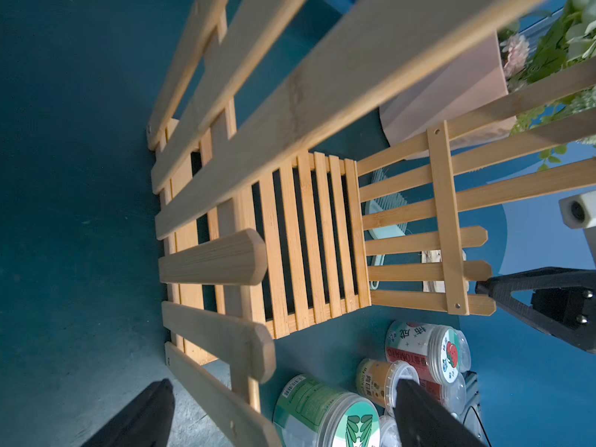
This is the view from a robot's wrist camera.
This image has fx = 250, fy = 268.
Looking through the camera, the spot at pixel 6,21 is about 17.6 cm away.
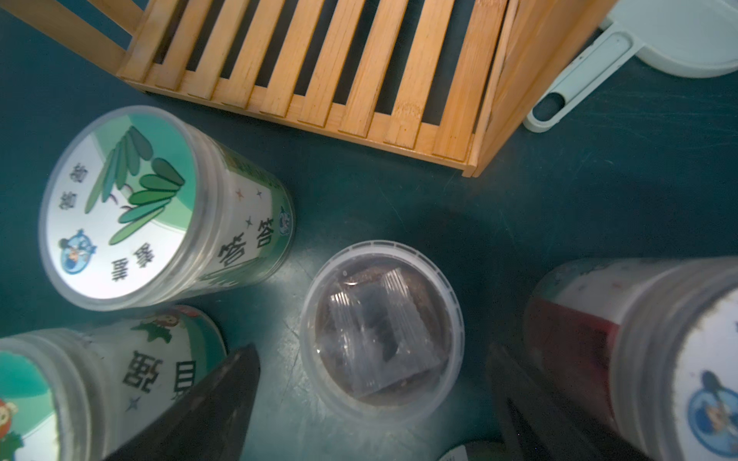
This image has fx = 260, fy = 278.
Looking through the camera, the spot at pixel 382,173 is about 18.7 cm away.
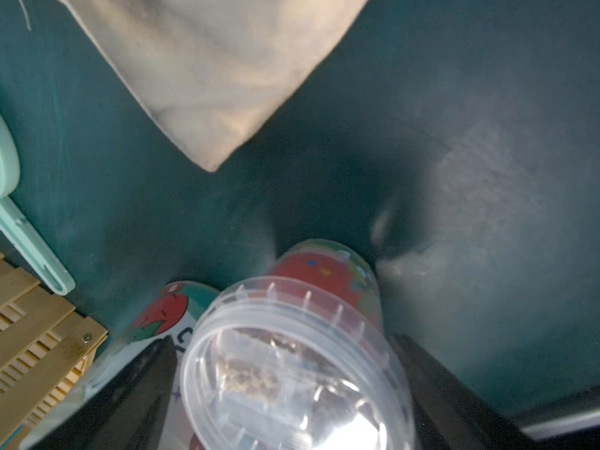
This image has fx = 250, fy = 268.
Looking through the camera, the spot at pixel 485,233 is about 11.6 cm away.
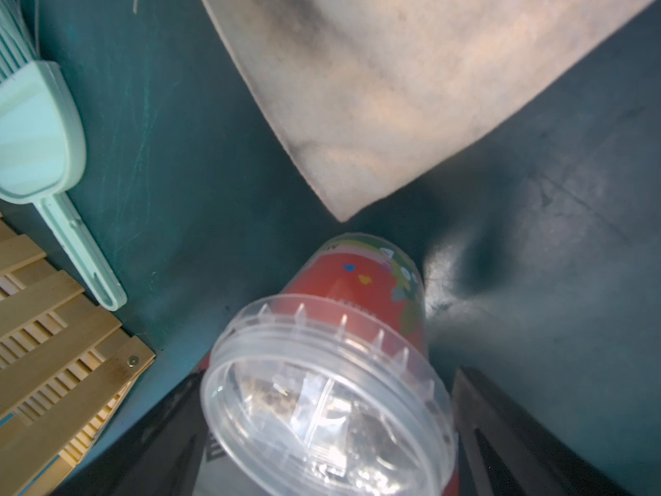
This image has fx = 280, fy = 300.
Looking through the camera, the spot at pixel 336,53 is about 8.6 cm away.
